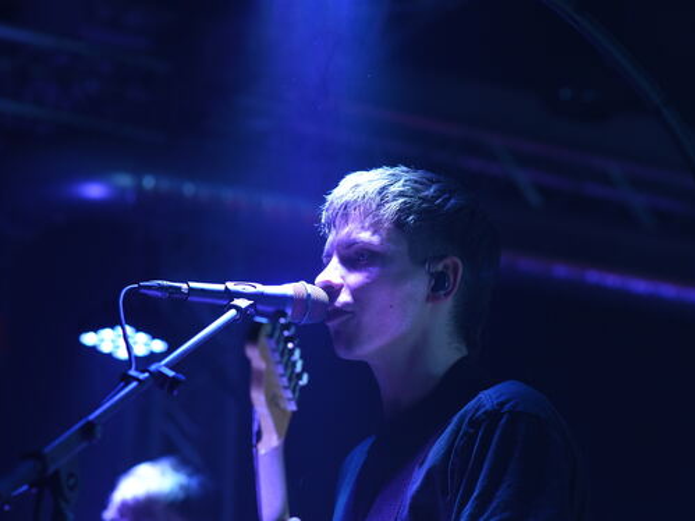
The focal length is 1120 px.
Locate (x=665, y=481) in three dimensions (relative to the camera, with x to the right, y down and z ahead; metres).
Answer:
(2.49, 1.73, 8.72)

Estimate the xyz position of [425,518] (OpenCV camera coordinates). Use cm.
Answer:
(17, 57, 249)

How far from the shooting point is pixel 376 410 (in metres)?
5.26

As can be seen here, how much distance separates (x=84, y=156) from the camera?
673cm

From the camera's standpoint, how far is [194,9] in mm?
6769

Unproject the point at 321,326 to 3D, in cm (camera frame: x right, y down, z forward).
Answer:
(-11, 29, 490)

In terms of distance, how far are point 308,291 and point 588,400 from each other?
20.4 feet

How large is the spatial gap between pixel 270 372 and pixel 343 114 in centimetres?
507

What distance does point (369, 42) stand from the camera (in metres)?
6.18

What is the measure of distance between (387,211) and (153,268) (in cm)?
392

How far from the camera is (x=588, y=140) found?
8307 millimetres

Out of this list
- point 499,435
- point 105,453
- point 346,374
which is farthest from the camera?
point 105,453

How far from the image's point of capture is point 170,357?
2.50m

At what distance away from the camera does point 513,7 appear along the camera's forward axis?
23.2 ft

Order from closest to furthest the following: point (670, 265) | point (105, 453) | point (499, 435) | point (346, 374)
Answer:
1. point (499, 435)
2. point (346, 374)
3. point (105, 453)
4. point (670, 265)

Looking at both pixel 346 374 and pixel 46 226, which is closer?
pixel 346 374

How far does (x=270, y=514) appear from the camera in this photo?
2.68m

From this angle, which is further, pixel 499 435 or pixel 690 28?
pixel 690 28

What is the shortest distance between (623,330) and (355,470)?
6.19 meters

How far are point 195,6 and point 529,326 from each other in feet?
11.5

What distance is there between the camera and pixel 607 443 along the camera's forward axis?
8.42 metres

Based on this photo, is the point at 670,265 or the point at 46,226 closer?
the point at 46,226

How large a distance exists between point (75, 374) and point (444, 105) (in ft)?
10.5
